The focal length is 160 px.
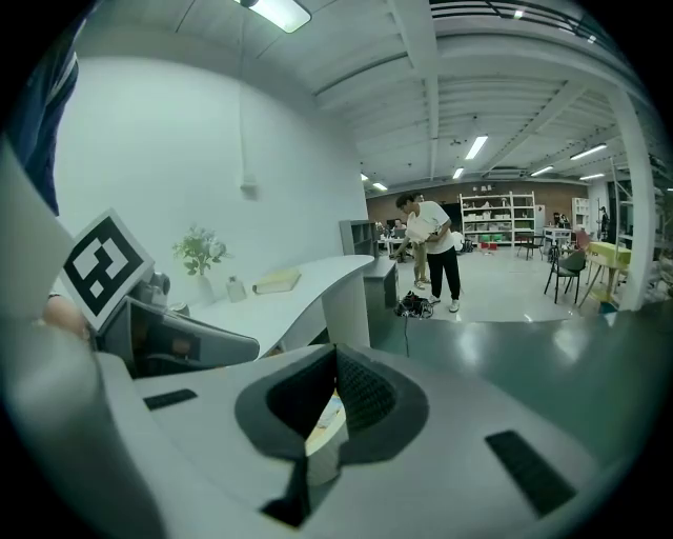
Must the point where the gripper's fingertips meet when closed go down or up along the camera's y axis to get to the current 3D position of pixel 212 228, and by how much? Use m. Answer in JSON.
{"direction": "up", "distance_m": 0.241}

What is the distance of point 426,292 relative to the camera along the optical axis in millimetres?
2458

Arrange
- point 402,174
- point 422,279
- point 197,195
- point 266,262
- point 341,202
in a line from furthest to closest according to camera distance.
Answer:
point 402,174 > point 422,279 > point 341,202 > point 266,262 > point 197,195

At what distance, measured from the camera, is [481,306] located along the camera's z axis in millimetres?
1680

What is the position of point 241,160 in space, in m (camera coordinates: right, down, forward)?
(-0.558, -0.629, 0.751)

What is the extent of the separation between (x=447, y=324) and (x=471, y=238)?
5233mm

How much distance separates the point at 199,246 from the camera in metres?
0.47

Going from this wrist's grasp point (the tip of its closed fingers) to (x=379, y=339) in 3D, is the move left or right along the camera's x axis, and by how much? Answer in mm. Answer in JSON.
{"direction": "right", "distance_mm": 372}

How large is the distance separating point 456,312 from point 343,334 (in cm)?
175.2

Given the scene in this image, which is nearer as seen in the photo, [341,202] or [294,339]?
[294,339]

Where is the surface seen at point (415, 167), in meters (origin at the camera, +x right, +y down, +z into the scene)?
(2.369, -2.935, 3.959)

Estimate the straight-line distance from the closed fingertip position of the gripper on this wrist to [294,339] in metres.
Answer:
1.17

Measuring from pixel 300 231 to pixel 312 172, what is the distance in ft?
1.99

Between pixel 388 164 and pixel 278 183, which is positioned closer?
pixel 278 183

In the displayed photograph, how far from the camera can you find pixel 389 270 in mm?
1729

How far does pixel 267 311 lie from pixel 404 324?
132.3 cm

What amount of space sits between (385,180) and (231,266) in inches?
203.58

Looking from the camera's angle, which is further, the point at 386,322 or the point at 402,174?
the point at 402,174

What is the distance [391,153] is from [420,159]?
0.98 metres

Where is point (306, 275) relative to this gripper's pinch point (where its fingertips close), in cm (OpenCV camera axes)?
(-13.9, -1.2, 67.2)

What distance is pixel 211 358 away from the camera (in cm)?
9.9

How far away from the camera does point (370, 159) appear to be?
3364 millimetres

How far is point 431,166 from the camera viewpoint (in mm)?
3622

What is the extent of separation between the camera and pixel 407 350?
1.06 m

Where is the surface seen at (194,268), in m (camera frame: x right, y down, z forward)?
(-0.544, 0.007, 0.489)

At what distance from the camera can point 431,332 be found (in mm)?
1184

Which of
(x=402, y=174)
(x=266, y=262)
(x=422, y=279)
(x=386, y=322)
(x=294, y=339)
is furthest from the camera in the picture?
(x=402, y=174)
